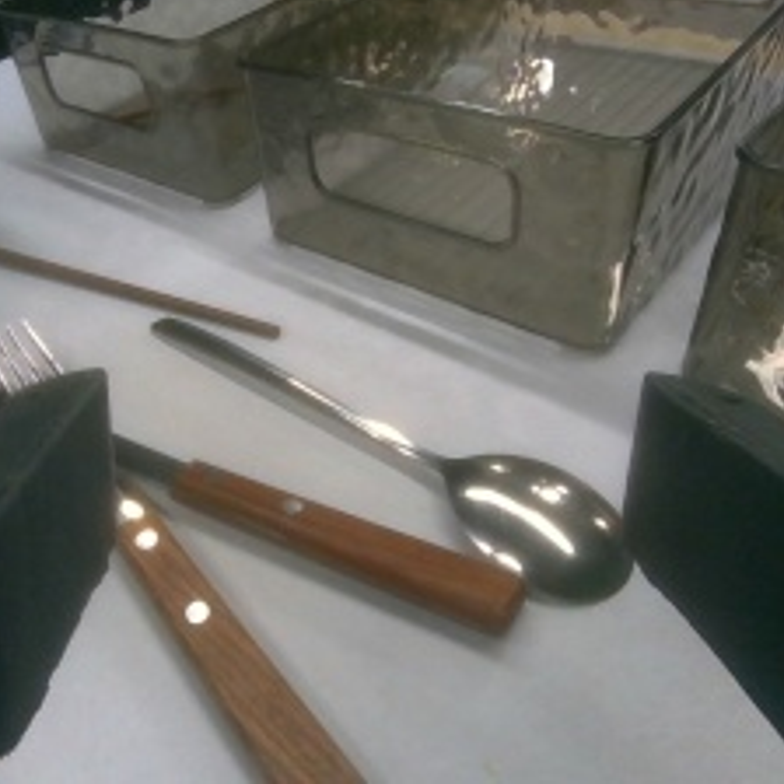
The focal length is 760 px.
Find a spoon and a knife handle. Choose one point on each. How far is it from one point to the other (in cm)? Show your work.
Spoon: pixel (540, 523), depth ≈ 20.5 cm
Knife handle: pixel (446, 582), depth ≈ 18.1 cm
Gap in the image plane ≈ 3.1 cm
Depth gap = 20.5 − 18.1 = 2.4 cm
Distance = √(gap in the image plane² + depth gap²) = √(3.1² + 2.4²) = 3.9 cm
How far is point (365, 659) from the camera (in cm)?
18.3
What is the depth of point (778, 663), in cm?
7.4
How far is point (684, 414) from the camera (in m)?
0.086
